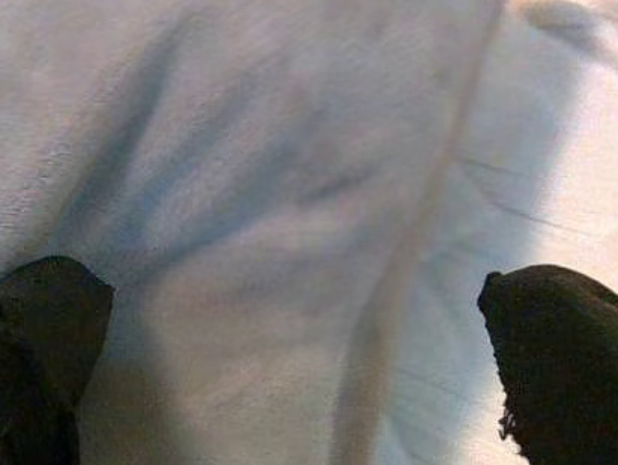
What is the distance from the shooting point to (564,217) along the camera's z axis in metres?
0.251

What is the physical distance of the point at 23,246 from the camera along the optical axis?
84mm

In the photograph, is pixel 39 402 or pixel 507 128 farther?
pixel 507 128

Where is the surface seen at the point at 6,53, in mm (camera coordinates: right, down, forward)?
(-49, -29, 93)

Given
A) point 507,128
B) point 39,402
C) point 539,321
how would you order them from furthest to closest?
1. point 507,128
2. point 539,321
3. point 39,402

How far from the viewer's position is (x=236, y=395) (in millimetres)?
125

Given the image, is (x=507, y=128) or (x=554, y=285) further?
(x=507, y=128)

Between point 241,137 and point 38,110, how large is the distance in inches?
1.57

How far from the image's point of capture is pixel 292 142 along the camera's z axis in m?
0.129

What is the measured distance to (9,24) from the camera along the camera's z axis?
9.6 cm

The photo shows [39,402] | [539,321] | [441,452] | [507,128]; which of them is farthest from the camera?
[507,128]

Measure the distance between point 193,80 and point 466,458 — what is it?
0.482 ft

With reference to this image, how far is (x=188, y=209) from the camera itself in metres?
0.114

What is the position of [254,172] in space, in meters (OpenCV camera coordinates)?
(-0.011, -0.012, 0.123)

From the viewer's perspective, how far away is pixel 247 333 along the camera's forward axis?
129 millimetres

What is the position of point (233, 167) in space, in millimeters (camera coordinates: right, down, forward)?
(-15, -13, 119)

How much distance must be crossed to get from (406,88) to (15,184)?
0.103 meters

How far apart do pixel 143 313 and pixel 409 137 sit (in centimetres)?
8.5

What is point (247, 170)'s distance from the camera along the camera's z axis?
12.1 cm

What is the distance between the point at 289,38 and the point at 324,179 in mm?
32

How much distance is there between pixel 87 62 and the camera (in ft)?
0.324

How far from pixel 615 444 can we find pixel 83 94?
0.293 ft
